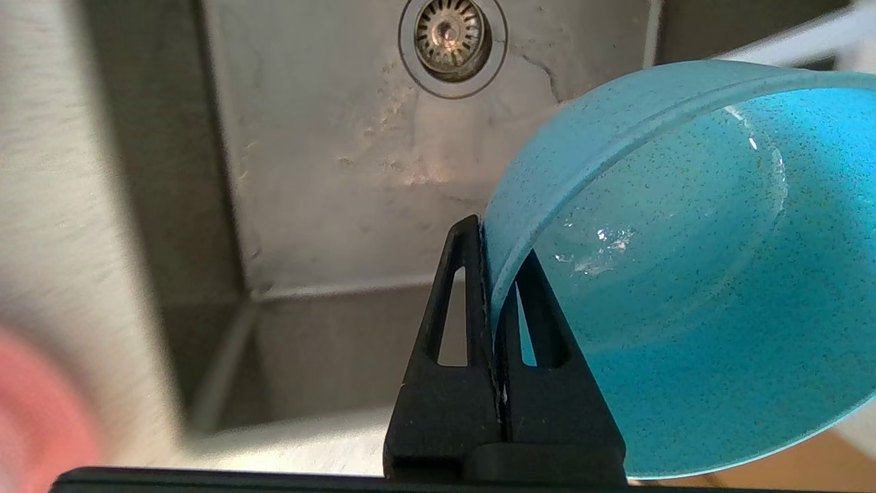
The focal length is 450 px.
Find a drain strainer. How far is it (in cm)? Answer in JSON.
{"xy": [452, 29], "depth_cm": 47.5}
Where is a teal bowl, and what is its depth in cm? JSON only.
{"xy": [686, 196], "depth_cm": 15.3}
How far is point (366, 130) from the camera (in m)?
0.479
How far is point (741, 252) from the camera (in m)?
0.157
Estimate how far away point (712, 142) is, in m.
0.142
